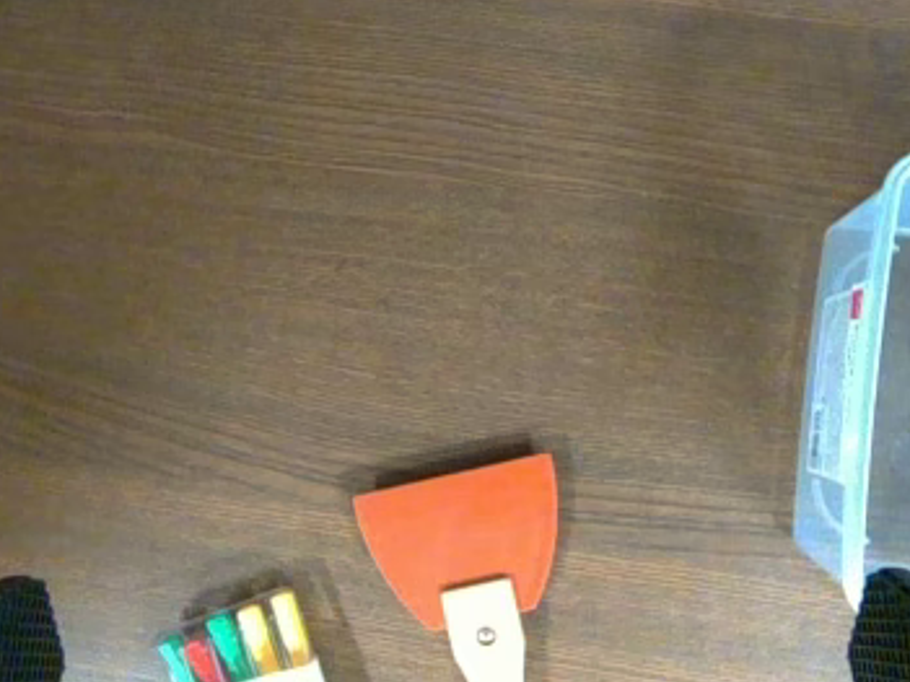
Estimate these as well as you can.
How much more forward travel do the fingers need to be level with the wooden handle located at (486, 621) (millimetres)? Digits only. 224
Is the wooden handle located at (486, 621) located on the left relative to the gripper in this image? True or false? False.
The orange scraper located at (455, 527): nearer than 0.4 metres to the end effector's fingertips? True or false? True.
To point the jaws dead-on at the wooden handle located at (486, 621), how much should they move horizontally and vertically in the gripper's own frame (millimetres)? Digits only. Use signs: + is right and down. [11, 231]
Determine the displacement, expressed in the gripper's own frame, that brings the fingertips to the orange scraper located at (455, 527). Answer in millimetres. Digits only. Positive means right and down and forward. [-3, 195, 249]
